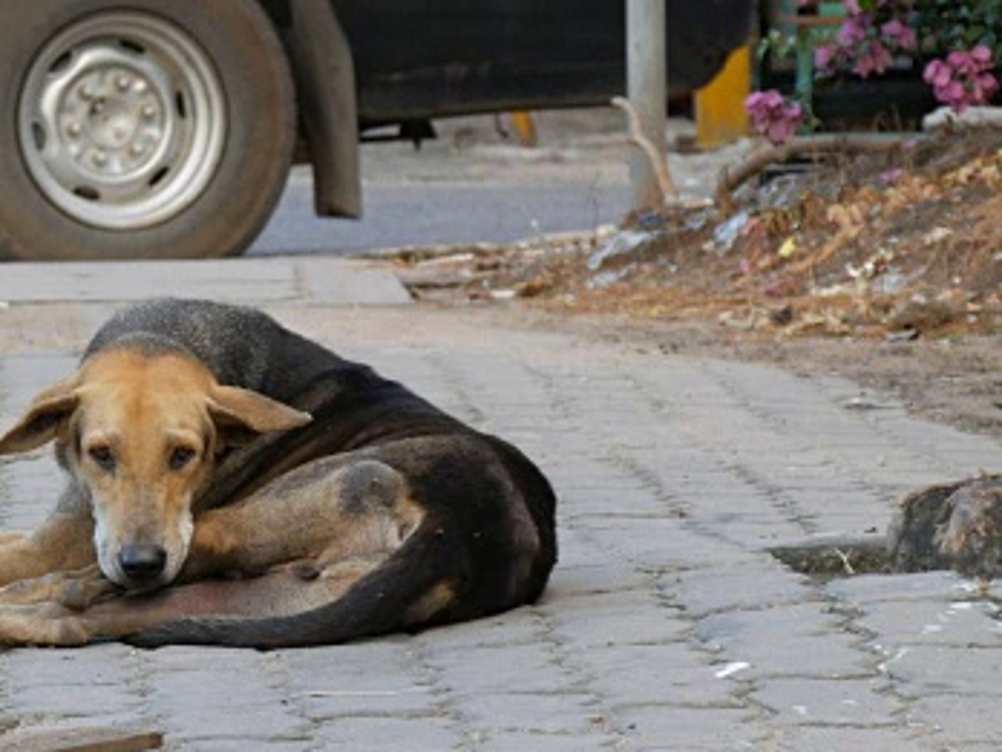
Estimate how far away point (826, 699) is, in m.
12.47
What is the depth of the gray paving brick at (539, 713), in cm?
1249.2
